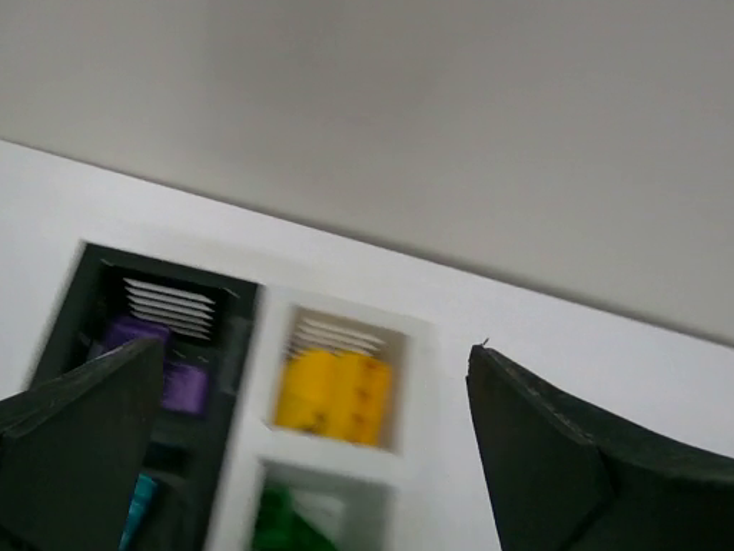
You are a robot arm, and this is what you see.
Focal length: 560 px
### Measure the straight-line distance from the purple lego near (185, 389) to the black bin near (77, 331). Give it in metres. Tell me briefly.
Around 0.106 m.

### depth of the purple lego near (185, 389)
Give it in metres. Answer in a sentence.
The depth is 0.380 m.

### Give the depth of the white bin near (414, 338) relative to the camera. Give it in metres. Tell me briefly.
Roughly 0.347 m from the viewpoint.

### In the actual world, point (684, 95) is how far from the white bin near (414, 338)? Give it in metres. Tell me briefly.
About 0.217 m, straight-line.

### I'd like the distance from the camera to the black bin near (77, 331). Give it in metres. Tell me briefly.
0.291 m from the camera.

### What's the camera's distance to point (677, 212)? Give it in metres. Tell me briefly.
About 0.439 m.

